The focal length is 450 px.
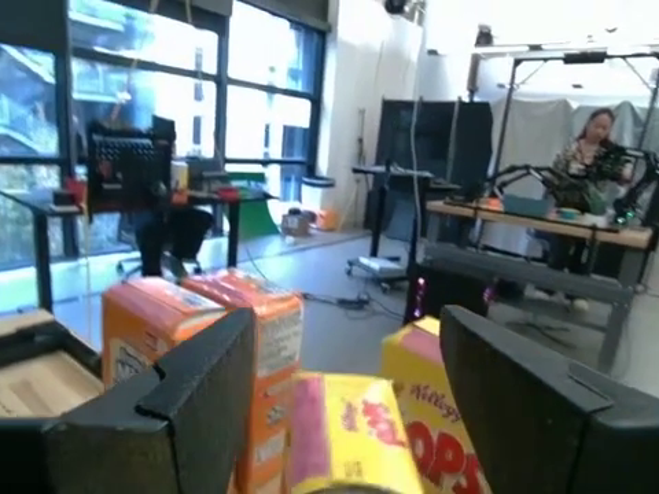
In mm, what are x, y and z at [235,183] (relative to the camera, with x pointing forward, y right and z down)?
(3145, -671, -454)

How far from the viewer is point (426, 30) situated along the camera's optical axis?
519.3 centimetres

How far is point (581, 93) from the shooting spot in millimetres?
3870

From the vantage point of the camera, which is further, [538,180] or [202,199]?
[538,180]

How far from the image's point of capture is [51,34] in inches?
116.99

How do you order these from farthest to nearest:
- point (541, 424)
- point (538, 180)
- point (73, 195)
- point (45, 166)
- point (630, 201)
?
point (45, 166), point (538, 180), point (630, 201), point (73, 195), point (541, 424)

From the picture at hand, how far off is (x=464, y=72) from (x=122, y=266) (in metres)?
4.11

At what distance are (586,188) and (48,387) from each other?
2.74 metres

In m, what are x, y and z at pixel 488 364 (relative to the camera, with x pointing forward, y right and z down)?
(0.083, 0.029, 0.022)

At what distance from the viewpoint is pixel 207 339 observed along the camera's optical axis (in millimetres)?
84

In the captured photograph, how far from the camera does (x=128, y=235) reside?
3.57 m

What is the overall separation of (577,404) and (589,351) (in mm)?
3289

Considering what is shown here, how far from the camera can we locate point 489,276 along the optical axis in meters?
2.81

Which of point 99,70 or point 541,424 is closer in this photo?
point 541,424

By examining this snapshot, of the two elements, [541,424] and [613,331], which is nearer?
[541,424]

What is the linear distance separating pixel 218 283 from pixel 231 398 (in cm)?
19.4

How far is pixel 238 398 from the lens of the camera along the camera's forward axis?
3.52 inches

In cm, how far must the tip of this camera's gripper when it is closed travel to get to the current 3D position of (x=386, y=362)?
12.3

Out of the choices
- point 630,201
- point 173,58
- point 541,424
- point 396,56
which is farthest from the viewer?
point 396,56

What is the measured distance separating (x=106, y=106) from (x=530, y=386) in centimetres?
402.8

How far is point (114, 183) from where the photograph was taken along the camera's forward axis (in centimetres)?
220.4

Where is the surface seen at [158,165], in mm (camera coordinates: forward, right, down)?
(2376, -930, -444)

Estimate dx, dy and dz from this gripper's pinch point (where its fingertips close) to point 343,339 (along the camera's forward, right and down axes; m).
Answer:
(2.677, 0.081, 0.559)

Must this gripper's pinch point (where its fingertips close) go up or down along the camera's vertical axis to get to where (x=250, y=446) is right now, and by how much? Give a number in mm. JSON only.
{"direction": "down", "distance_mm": 99}

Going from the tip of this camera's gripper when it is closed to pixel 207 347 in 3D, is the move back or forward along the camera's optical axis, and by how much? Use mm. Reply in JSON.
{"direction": "back", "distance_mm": 29}

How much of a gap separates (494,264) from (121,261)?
2834 mm

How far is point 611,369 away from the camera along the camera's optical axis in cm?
269.1
